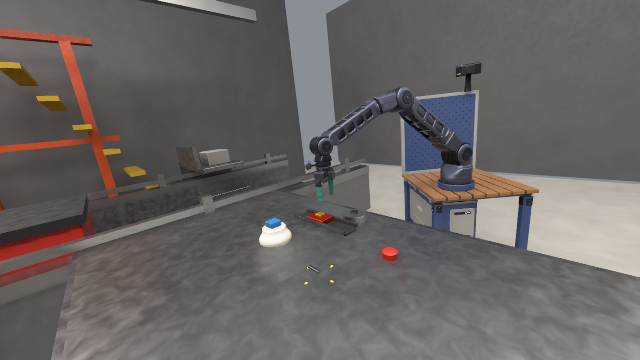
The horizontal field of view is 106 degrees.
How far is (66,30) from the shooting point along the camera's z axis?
3.236 metres

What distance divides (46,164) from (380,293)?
182.83 inches

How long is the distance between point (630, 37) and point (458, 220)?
4.392m

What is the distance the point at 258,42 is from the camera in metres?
5.064

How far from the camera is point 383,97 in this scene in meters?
1.119

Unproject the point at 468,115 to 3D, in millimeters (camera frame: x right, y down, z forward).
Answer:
(1105, -480, 1801)

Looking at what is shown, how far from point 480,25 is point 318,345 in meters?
5.747

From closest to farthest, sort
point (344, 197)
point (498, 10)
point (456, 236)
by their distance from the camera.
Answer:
point (456, 236) → point (344, 197) → point (498, 10)

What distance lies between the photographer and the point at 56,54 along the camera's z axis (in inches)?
125.91

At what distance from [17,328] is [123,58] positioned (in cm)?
399.6

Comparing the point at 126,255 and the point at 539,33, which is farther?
the point at 539,33

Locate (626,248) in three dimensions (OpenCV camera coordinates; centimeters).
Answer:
(261.3, 58.4, 206.3)

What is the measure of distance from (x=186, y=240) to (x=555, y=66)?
5.497 m

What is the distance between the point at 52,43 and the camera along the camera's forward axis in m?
3.165

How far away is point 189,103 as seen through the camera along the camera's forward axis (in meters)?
4.315

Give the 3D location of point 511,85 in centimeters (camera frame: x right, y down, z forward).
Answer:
(336.2, -165.9, 424.8)

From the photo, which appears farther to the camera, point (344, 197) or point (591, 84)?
point (591, 84)

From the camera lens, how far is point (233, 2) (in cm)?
464.2

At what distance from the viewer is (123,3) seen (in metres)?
3.589

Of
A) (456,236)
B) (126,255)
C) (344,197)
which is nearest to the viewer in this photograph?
(456,236)

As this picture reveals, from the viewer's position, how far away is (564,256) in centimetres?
204.6

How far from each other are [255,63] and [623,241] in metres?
5.820

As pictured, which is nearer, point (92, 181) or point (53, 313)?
point (53, 313)
